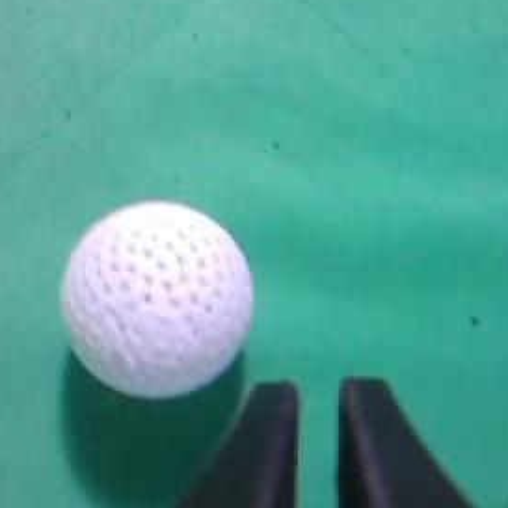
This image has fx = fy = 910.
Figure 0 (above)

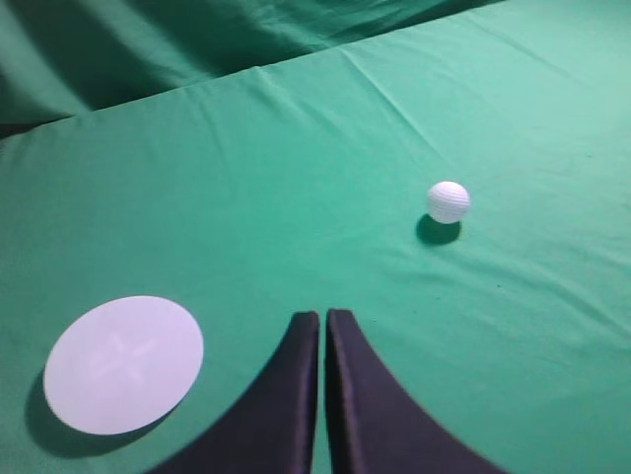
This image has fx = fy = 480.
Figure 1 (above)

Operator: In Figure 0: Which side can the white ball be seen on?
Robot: Left.
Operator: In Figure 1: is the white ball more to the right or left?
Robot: Right.
